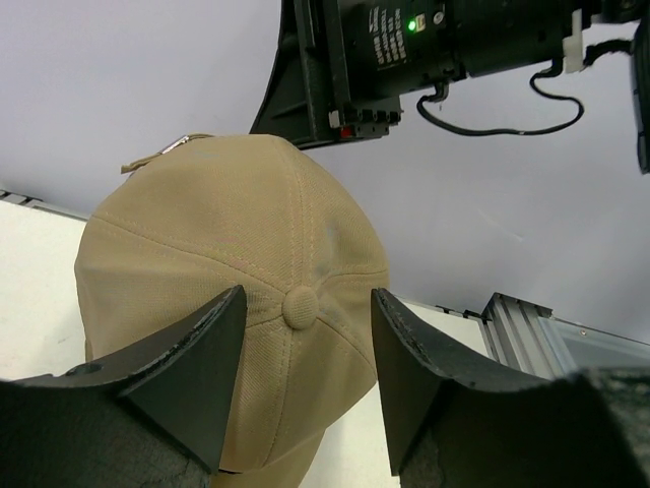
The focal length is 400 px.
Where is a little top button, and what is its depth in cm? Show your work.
Location: (301, 300)
Opposite edges: (300, 286), (300, 329)
Apparent span = 329 - 286 = 43 px
Actual span: about 1.8 cm
Distance = focal length * actual span / apparent span = 400 * 1.8 / 43 = 16.7 cm
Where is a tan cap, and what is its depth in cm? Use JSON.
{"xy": [215, 214], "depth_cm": 16.7}
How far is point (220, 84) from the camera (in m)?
0.464
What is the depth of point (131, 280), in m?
0.167
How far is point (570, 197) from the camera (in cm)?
50.7
